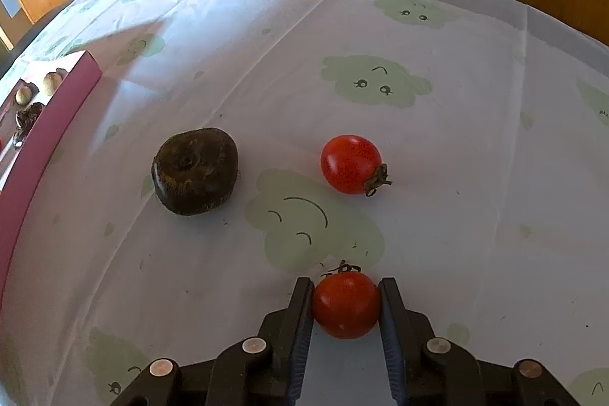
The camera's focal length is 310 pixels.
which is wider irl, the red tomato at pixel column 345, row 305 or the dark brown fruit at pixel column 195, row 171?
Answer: the dark brown fruit
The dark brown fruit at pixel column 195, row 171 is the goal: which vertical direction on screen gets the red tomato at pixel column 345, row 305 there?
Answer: up
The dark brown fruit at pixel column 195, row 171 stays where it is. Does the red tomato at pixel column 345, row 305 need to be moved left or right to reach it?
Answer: left
